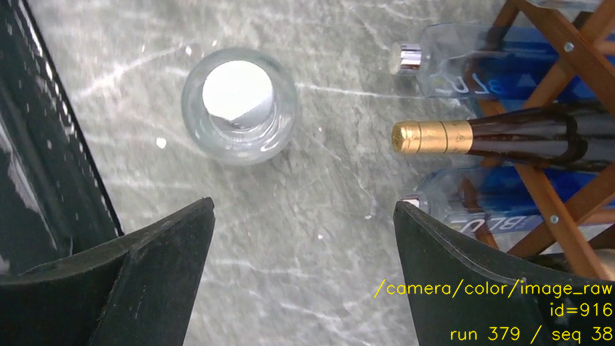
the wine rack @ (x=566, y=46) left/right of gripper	right
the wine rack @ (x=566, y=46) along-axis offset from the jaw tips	188mm
